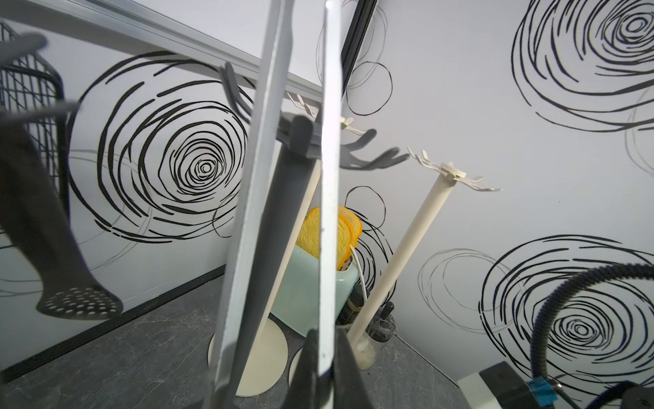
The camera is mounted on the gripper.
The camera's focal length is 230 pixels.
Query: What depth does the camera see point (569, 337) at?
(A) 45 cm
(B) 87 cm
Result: A
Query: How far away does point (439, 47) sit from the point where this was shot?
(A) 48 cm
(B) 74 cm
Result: A
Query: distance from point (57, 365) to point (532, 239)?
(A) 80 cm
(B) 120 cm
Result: A
